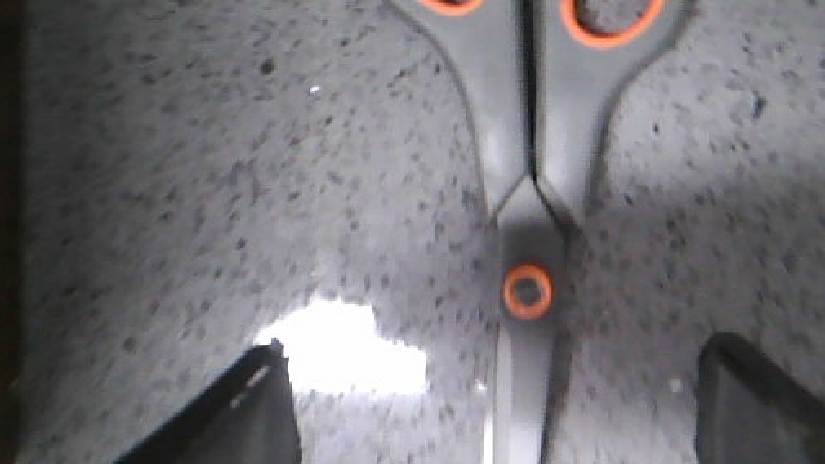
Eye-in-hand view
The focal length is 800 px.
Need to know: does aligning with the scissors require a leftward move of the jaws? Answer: No
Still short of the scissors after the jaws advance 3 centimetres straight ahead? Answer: Yes
